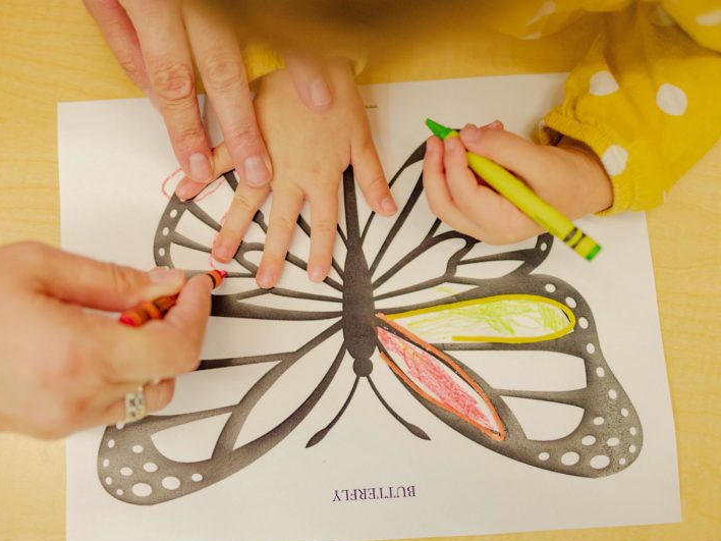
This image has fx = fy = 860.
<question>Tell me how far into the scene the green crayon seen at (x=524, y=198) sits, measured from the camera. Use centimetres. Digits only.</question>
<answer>37.0</answer>
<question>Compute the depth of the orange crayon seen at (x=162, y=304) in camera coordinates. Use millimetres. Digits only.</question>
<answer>353</answer>
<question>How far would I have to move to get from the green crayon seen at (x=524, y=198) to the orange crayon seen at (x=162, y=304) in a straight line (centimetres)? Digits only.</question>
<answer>16.1</answer>
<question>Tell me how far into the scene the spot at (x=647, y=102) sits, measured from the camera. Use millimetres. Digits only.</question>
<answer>398</answer>
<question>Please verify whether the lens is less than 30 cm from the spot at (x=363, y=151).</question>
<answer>no</answer>
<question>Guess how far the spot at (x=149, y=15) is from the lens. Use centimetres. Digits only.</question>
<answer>37.5</answer>
